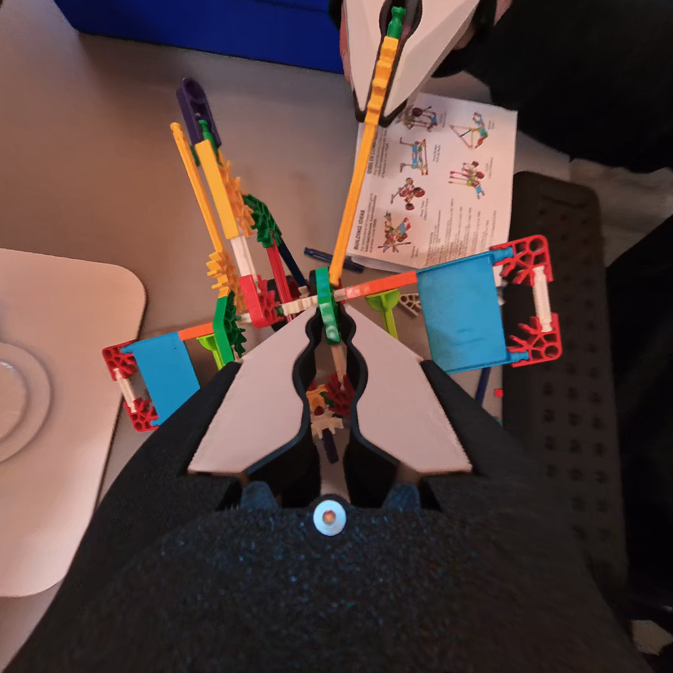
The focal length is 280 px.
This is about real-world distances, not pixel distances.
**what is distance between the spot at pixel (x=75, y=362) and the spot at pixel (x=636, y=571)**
56.0 centimeters

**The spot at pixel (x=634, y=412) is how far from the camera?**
26.4 centimeters

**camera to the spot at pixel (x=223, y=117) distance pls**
26.8 centimeters

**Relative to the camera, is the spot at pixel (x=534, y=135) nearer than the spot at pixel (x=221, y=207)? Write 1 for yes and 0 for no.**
0

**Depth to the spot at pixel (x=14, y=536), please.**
18.4 centimeters

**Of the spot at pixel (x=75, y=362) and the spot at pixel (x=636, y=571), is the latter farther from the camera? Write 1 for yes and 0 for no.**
1

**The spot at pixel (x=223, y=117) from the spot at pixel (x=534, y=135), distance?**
33.1 centimeters

